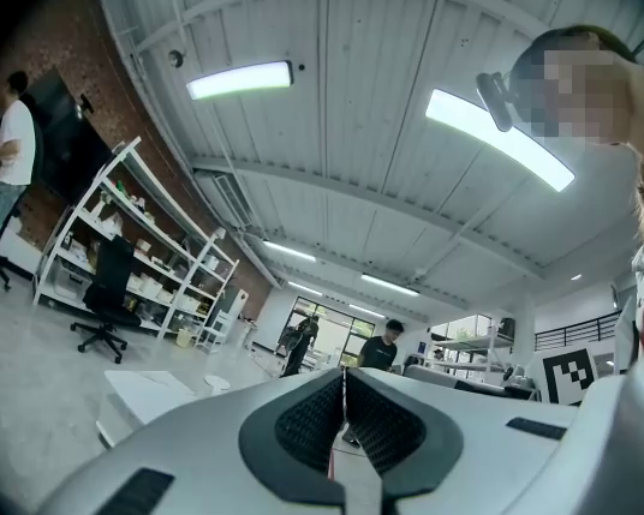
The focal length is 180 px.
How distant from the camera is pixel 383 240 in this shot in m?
2.949

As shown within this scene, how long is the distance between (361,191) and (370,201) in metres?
0.194

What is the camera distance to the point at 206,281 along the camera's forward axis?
4028 mm

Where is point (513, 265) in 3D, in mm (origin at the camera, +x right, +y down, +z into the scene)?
(2606, 43, 1661)

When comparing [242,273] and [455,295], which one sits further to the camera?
[242,273]

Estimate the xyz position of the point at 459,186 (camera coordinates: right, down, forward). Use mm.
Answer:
(1461, -820, 1575)

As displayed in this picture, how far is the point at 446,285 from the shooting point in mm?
3180

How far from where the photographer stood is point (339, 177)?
2265 millimetres

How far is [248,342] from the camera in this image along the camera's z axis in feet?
18.460

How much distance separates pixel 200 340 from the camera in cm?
349.5

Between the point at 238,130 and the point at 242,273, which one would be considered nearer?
the point at 238,130

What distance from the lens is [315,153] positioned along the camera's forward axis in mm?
2106

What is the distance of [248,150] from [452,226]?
301.3 centimetres

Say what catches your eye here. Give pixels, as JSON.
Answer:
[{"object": "table", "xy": [142, 390]}]

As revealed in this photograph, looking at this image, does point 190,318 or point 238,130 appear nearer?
point 238,130

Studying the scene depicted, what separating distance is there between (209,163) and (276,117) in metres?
1.631

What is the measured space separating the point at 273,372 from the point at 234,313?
6.078 ft

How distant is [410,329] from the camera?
5438 millimetres
